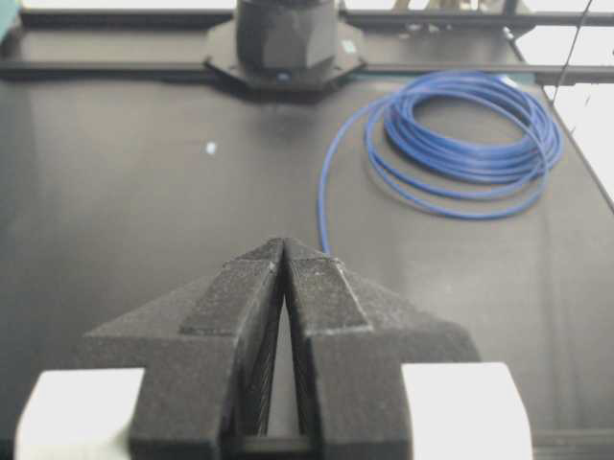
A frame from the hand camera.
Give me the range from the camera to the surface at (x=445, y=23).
Around 68.1 cm.
